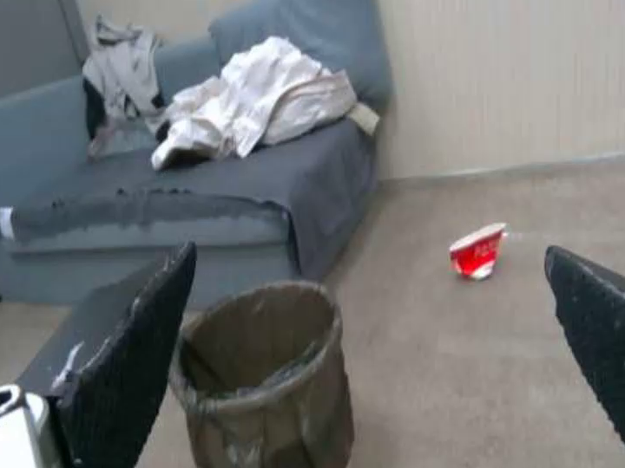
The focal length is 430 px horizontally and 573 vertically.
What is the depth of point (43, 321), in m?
1.488
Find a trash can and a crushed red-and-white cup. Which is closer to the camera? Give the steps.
Trash can: pixel (248, 460), depth: about 51.9 cm
Crushed red-and-white cup: pixel (474, 255), depth: about 105.3 cm
Depths: 51.9 < 105.3
Closer: trash can
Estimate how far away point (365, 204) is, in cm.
150.2
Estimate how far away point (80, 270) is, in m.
1.428
